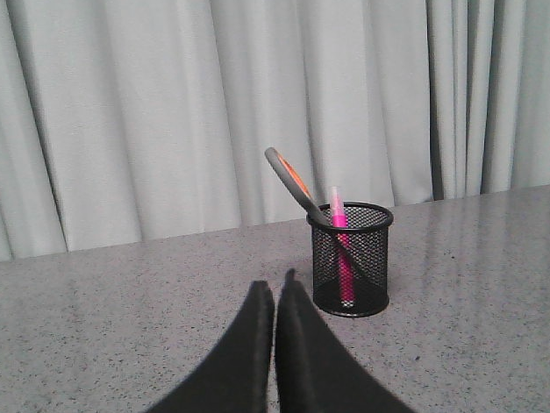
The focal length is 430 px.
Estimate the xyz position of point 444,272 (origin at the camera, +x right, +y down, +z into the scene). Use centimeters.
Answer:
(20.4, 7.9, 52.8)

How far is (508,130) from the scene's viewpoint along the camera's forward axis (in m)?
0.827

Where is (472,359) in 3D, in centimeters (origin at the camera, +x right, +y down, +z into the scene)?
(16.6, 12.8, 37.3)

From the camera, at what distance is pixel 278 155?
0.437m

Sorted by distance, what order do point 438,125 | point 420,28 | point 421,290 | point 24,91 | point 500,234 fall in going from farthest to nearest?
point 438,125
point 420,28
point 500,234
point 24,91
point 421,290

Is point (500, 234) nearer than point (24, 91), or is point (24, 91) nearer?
point (24, 91)

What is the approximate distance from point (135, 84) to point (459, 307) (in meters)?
0.526

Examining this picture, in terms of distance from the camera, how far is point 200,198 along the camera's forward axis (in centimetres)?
68.0

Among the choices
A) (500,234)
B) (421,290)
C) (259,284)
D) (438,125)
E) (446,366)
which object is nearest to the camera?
(259,284)

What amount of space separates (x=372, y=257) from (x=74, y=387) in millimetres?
286

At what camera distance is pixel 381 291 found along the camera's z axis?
448mm

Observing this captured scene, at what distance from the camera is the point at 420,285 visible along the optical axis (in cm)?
49.8

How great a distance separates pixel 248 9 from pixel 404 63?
296 mm

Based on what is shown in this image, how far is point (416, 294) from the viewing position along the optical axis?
0.482 metres

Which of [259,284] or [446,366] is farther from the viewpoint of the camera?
[446,366]

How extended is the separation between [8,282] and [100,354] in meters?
0.235

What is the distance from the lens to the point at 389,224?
0.428 metres

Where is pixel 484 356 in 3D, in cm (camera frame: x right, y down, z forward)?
(17.8, 12.7, 37.6)

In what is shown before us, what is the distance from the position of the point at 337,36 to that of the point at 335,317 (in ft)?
1.469

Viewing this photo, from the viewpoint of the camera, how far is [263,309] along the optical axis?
0.309 ft

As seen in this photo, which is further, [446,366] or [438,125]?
[438,125]

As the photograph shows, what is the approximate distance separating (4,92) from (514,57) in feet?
2.717

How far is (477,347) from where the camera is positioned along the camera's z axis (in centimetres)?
38.8
